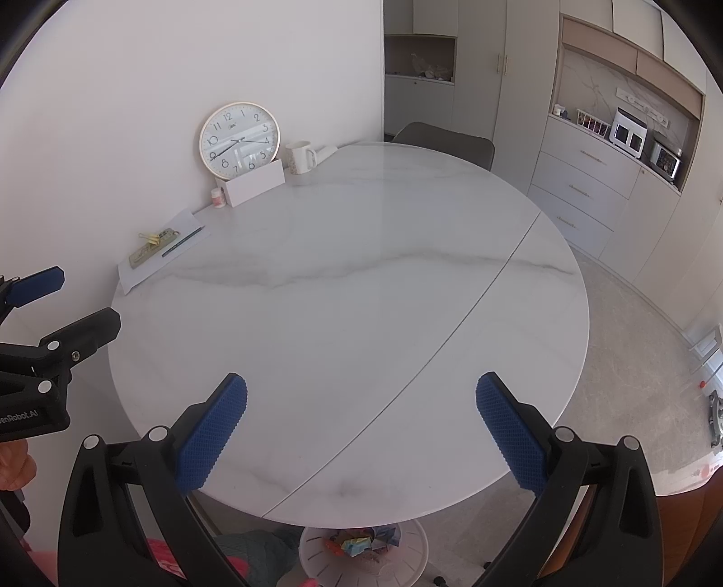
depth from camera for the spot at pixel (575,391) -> 1.052 m
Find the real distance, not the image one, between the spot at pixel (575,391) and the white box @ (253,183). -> 1.686 m
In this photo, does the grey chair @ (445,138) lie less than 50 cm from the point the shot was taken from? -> no
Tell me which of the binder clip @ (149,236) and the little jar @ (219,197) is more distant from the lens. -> the little jar
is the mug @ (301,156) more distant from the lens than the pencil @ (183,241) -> yes
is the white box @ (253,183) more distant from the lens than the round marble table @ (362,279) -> yes
